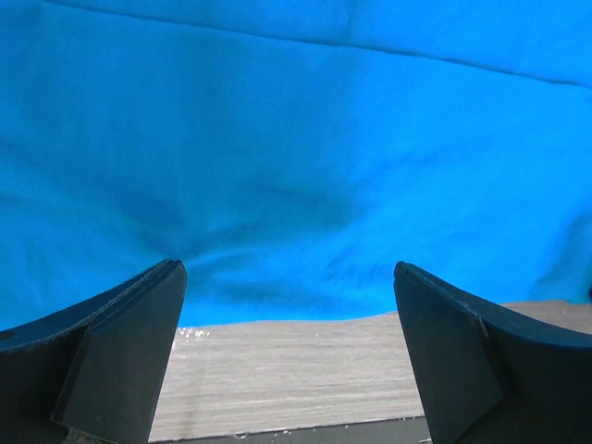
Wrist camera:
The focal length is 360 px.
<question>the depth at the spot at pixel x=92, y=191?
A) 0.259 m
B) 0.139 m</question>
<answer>B</answer>
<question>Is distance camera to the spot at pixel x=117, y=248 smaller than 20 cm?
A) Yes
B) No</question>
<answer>A</answer>
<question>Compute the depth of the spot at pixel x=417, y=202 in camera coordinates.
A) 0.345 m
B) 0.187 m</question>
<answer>B</answer>
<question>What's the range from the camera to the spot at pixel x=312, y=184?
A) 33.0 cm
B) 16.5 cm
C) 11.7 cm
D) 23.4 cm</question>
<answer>B</answer>
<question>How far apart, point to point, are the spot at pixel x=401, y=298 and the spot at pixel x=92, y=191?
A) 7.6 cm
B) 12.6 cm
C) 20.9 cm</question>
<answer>B</answer>
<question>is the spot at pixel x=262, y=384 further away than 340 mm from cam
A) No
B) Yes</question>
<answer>A</answer>
